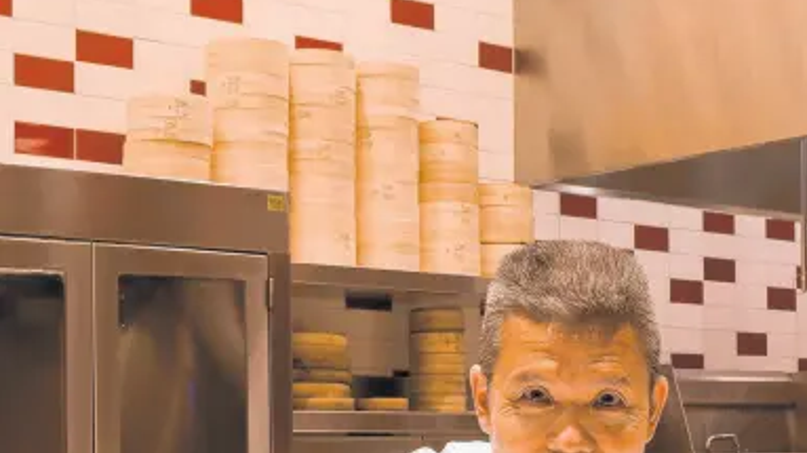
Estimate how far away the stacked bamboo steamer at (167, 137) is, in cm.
366.0
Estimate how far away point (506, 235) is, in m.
4.285
